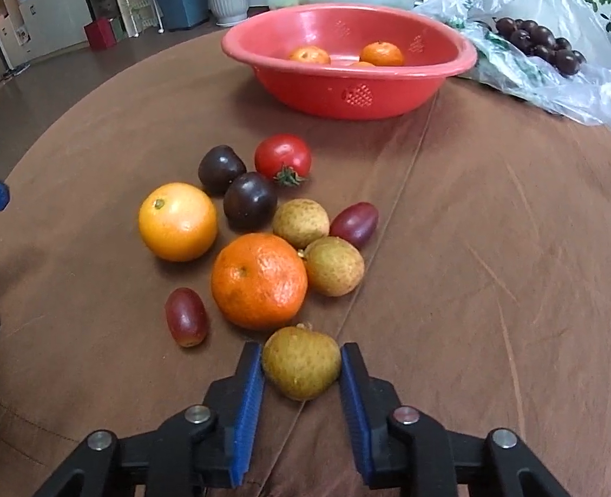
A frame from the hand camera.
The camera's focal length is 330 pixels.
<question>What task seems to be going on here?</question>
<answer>Picking up fruit with a gripper</answer>
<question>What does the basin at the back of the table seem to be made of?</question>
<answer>It seems to be made of plastic.</answer>
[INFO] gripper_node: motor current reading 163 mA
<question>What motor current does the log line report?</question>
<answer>163 mA</answer>
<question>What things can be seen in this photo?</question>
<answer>A gripper, assorted small fruits, a tomato, a red basin with oranges in it, and a plastic bag with dark grapes on a brown table.</answer>
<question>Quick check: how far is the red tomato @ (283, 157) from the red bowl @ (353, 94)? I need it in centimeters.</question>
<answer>That's roughly 6.3 cm.</answer>
